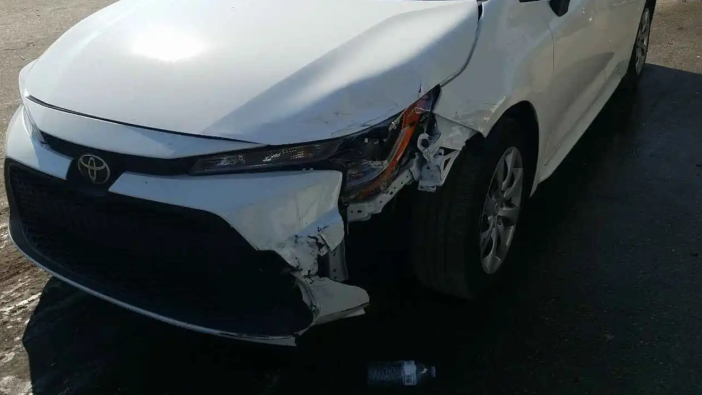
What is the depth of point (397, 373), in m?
2.359
